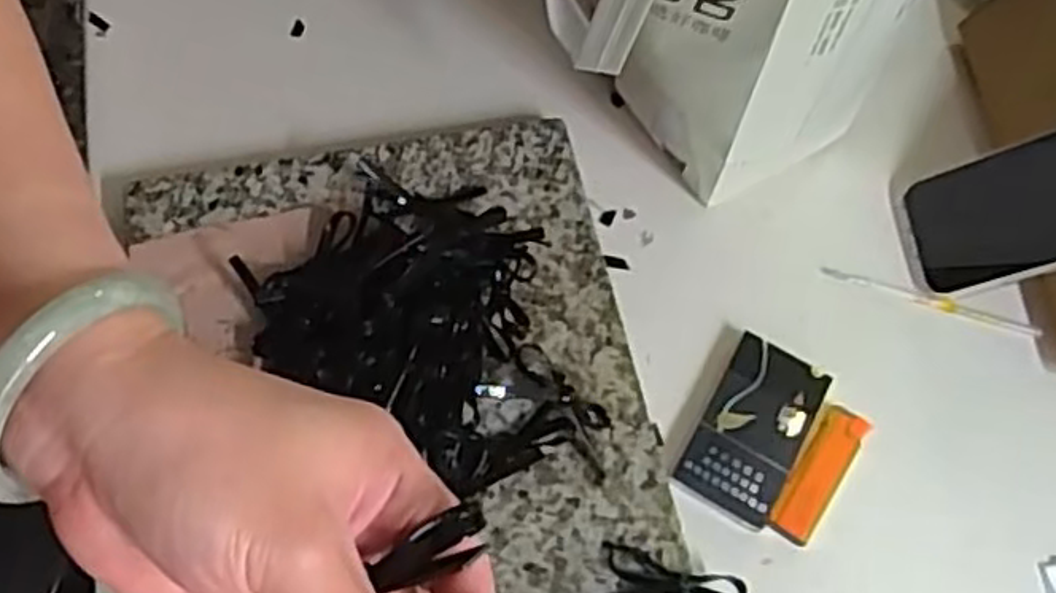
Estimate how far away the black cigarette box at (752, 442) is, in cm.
57.0
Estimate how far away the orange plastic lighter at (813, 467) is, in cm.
56.4
